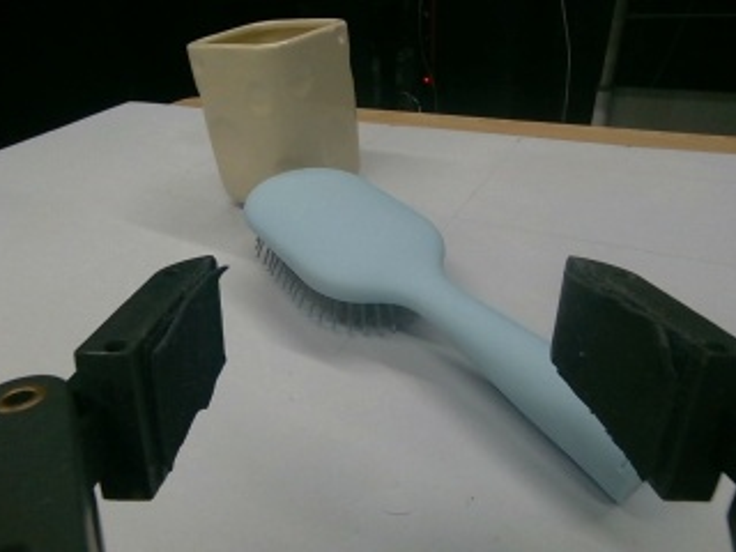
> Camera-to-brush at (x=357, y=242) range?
~216 millimetres
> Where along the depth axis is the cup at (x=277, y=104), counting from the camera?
~281 millimetres
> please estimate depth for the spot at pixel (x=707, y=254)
~256 millimetres
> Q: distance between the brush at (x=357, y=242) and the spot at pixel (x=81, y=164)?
~364 millimetres
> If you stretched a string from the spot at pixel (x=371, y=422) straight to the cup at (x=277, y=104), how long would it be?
~186 millimetres
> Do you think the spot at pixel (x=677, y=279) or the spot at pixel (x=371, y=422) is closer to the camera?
the spot at pixel (x=371, y=422)
